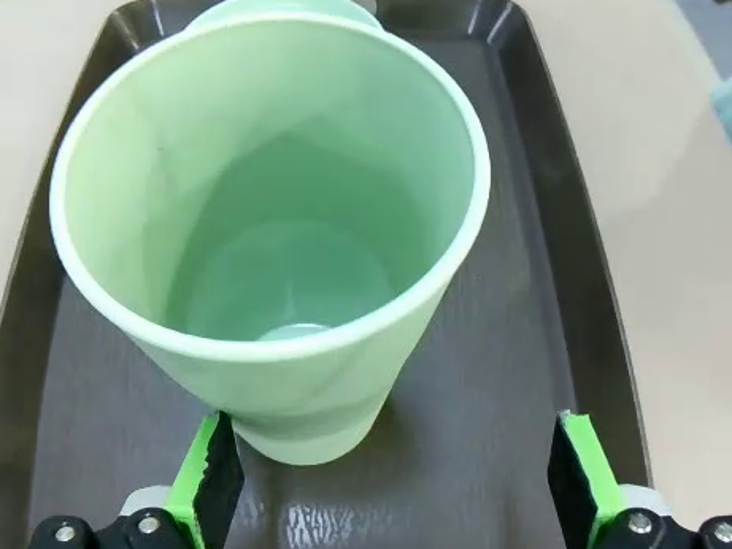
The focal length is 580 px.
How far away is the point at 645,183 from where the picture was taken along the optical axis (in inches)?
12.50

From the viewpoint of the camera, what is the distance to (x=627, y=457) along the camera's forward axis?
0.716 ft

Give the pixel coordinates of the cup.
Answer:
[270, 219]

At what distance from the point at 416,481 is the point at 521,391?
0.063m

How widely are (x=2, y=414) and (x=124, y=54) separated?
247 mm

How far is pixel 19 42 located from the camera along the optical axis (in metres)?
0.374

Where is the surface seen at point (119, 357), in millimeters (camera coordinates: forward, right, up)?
(253, -116, -39)

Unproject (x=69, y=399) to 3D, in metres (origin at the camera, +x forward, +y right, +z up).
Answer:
(0.242, -0.139, -0.059)

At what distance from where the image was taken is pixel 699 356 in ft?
0.865

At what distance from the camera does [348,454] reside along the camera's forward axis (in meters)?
0.236

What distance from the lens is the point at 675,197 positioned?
0.314 metres

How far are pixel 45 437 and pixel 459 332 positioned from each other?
0.201m

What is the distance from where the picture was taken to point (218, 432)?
0.122 m

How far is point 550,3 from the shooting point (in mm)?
404

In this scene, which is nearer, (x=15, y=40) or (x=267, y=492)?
(x=267, y=492)

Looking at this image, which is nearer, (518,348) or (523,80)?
(518,348)

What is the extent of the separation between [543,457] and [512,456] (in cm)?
1.5

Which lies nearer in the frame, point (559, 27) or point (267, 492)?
point (267, 492)
